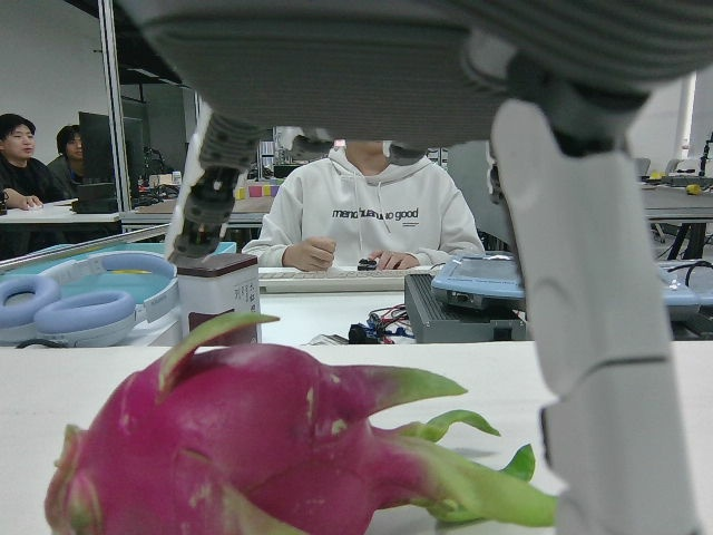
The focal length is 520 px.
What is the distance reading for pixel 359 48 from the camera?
0.079 meters

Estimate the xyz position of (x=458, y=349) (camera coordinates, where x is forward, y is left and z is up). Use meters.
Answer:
(0.469, -0.091, -0.077)

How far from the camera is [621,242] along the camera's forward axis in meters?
0.067

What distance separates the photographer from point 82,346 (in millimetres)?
507

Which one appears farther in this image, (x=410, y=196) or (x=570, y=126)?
(x=410, y=196)

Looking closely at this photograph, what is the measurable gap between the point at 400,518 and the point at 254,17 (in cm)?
24.2

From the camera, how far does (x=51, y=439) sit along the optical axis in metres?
0.332

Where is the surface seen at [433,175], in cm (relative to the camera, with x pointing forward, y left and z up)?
(142.3, -20.9, 24.8)

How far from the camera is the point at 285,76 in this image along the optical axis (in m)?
0.086

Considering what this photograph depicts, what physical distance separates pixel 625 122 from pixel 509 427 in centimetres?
30.3

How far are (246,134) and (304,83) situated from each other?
0.181 ft

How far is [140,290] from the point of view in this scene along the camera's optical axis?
2.221 feet

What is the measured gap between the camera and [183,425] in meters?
0.170

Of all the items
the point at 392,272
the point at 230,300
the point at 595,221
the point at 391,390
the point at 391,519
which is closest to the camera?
the point at 595,221

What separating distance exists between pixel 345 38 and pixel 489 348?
42.5cm

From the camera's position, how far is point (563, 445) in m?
0.073

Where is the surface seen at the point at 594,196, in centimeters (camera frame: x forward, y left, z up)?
(6.7, -3.1, 0.9)

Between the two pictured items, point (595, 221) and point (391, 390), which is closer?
point (595, 221)

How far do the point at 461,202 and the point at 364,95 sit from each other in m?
1.377

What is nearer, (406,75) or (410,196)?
(406,75)

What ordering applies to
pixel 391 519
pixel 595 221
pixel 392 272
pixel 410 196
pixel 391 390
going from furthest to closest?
pixel 410 196
pixel 392 272
pixel 391 519
pixel 391 390
pixel 595 221

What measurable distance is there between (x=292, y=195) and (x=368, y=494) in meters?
1.282

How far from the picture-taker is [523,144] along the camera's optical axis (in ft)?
0.242
